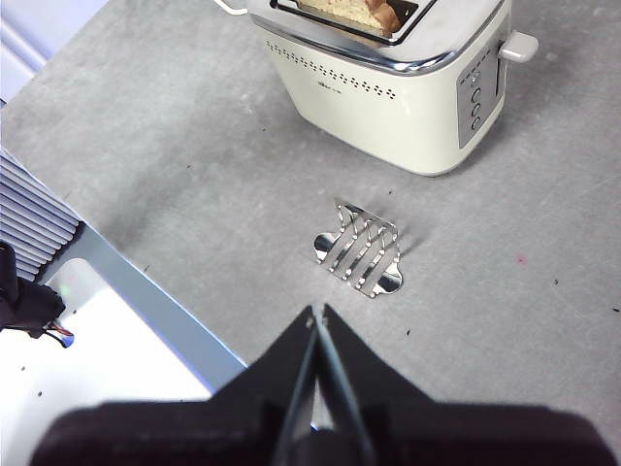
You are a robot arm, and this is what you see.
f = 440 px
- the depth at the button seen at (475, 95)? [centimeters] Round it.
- I'd say 41cm.
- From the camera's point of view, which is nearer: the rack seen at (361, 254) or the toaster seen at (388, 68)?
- The toaster.
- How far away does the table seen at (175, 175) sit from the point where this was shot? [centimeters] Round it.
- The table seen at (175, 175) sits about 63cm away.
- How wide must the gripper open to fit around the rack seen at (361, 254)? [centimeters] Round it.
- I'd put it at 10cm.
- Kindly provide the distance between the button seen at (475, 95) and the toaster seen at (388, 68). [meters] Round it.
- Looks like 0.10m.
